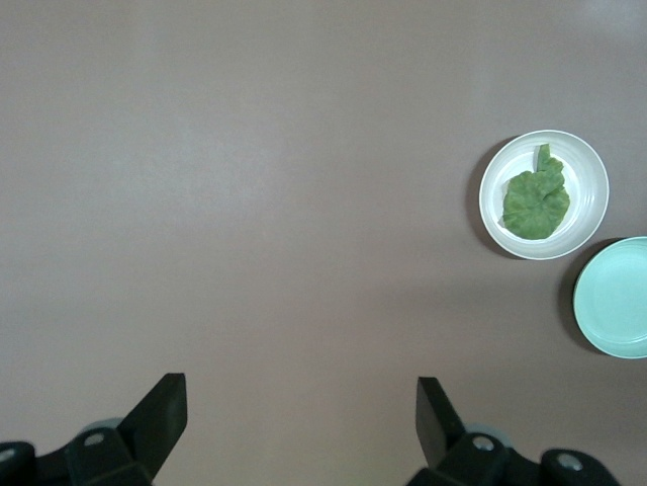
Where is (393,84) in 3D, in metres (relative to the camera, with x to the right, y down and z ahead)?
(0.104, -0.252, 0.606)

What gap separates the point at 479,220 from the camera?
0.629 m

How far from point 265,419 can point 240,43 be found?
0.618m

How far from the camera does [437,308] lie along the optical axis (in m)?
0.647

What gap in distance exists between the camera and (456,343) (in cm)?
65.4

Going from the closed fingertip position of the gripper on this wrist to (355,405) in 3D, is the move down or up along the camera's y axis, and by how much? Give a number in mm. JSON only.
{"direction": "down", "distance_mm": 208}

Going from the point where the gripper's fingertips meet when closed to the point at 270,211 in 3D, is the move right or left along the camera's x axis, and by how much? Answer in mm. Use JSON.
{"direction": "left", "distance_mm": 80}

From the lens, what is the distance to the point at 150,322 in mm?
656

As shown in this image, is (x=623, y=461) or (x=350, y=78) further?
(x=623, y=461)

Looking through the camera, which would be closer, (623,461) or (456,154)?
(456,154)

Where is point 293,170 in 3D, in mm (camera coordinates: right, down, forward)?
(-52, -122, 623)

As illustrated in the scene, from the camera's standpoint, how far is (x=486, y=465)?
3.79 inches

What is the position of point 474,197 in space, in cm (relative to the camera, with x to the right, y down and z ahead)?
(23.6, -7.9, 62.5)

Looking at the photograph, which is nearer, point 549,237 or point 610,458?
point 549,237

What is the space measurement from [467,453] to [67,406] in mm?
787

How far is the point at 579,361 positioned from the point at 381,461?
0.378 m

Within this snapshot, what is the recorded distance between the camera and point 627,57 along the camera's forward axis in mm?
596

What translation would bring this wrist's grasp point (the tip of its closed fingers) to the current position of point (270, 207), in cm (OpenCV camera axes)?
(-8.0, -12.7, 46.6)

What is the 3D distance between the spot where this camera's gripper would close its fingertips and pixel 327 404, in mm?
547

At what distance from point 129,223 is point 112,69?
24.1cm

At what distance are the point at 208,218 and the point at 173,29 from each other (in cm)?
29.4

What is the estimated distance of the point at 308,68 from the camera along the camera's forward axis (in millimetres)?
604

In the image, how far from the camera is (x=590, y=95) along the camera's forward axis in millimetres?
604

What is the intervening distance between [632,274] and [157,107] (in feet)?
2.646

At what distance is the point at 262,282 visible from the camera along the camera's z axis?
2.120 ft
